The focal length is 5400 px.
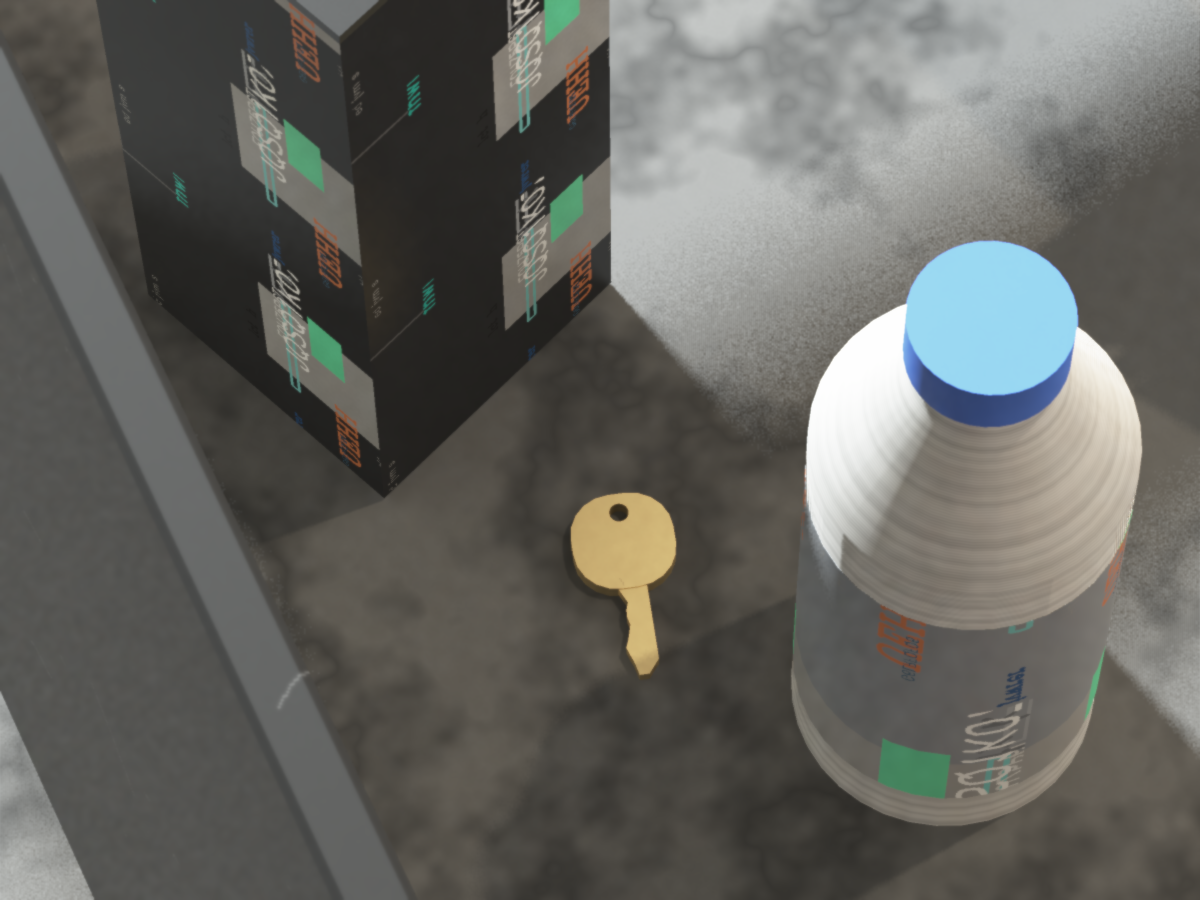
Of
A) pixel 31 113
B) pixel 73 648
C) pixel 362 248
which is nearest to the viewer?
pixel 31 113

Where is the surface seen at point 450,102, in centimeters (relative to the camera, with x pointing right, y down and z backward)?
(-2.8, -6.4, -99.3)

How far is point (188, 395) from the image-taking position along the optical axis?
3.666 ft

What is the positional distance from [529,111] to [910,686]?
0.131 m

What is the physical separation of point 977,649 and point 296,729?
1.451ft

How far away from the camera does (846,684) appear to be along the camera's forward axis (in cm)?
103.3

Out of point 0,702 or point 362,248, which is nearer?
point 362,248

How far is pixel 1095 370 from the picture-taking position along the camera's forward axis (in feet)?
3.194

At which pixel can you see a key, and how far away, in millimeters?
(627, 562), 1096 millimeters

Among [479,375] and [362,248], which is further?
[479,375]

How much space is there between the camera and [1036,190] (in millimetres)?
1137

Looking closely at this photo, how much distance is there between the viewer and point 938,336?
93.8 cm

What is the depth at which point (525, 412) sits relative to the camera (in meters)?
1.115

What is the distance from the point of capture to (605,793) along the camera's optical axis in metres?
1.079

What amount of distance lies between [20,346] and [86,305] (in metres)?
0.059

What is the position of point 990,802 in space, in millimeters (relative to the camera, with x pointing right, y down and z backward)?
(77, 70, -1067)

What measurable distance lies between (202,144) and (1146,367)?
213mm

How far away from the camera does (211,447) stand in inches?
43.78
